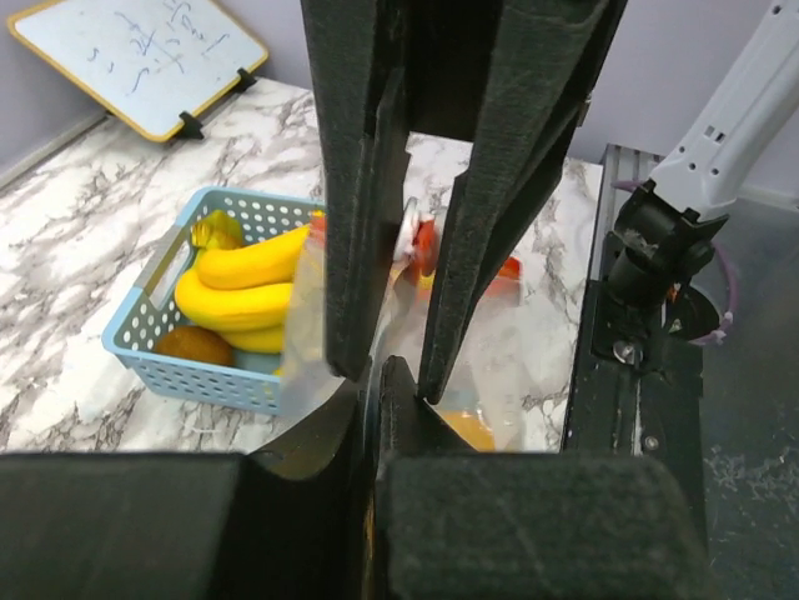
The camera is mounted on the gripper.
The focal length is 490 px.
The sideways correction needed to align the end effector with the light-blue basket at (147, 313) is 21.4cm left.
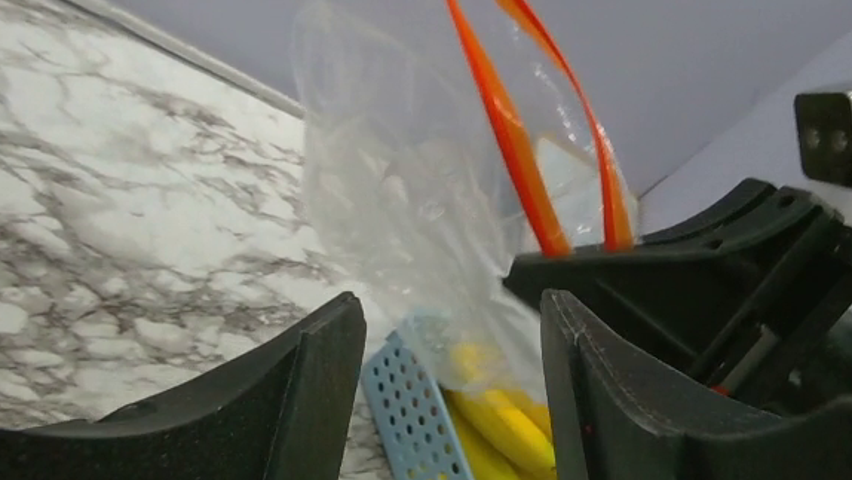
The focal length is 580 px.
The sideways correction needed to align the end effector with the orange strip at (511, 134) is 1.9cm right.
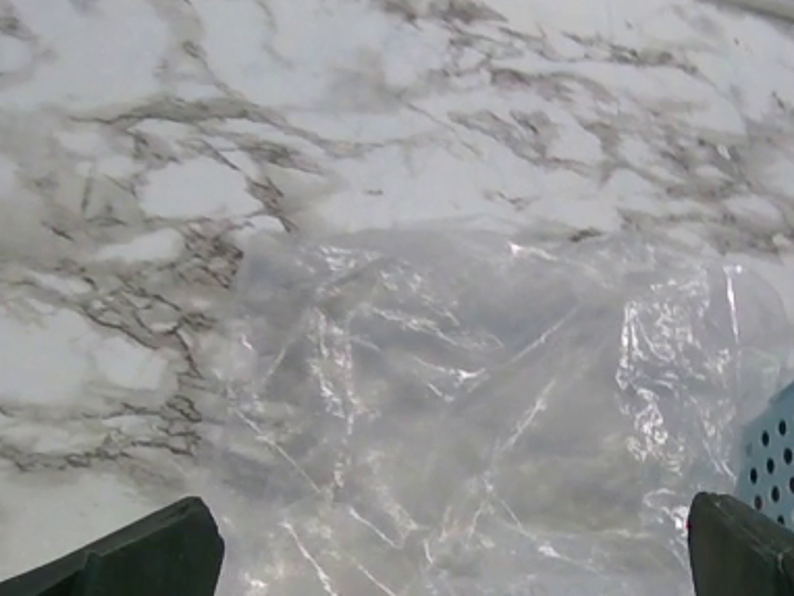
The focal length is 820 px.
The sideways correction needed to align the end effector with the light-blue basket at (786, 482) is 15.0cm right.
